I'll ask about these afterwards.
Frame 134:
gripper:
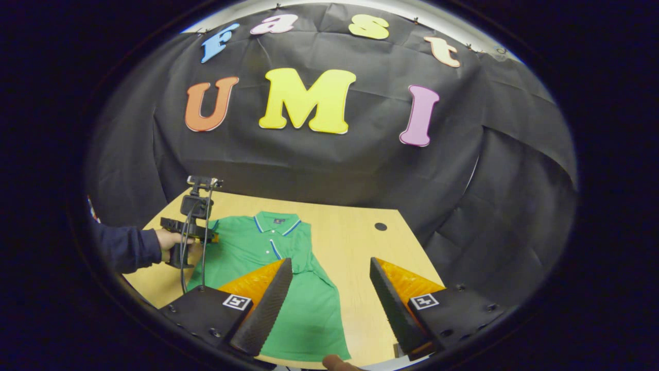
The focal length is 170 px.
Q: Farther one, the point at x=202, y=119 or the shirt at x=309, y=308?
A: The point at x=202, y=119
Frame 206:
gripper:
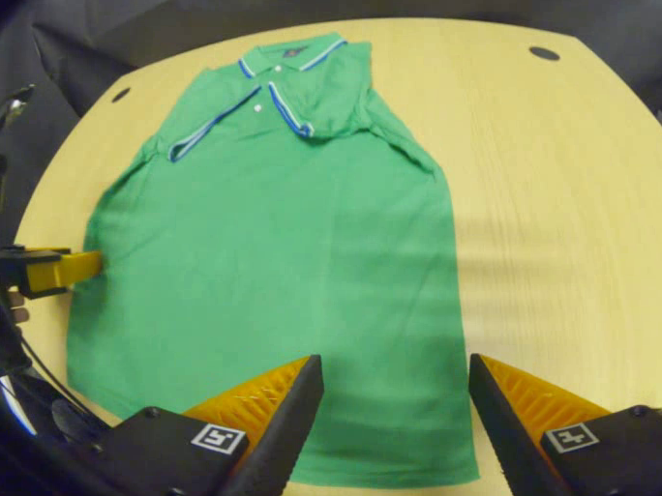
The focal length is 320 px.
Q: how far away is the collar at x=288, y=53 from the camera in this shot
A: 406 mm
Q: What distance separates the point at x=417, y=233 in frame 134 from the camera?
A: 866 mm
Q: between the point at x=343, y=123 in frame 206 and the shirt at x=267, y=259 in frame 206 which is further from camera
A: The point at x=343, y=123 in frame 206
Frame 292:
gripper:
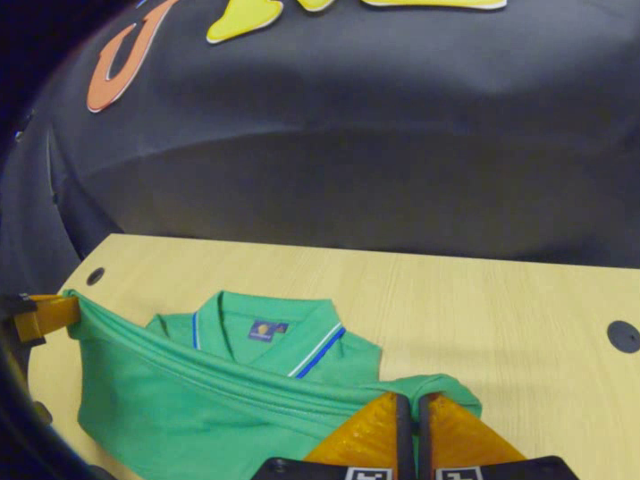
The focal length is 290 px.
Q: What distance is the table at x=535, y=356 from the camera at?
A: 193 mm
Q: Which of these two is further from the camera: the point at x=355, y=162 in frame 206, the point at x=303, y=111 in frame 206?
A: The point at x=303, y=111 in frame 206
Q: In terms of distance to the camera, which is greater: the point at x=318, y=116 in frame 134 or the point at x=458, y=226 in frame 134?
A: The point at x=458, y=226 in frame 134
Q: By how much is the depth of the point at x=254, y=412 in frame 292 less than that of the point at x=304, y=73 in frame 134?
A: 294 mm
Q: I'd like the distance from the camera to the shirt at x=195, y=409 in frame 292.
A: 201 mm
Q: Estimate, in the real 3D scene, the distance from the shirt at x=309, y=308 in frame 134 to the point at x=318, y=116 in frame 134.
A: 697 mm
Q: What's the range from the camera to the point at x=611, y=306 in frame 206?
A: 156 mm
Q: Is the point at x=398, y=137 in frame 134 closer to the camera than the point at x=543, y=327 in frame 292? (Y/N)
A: N
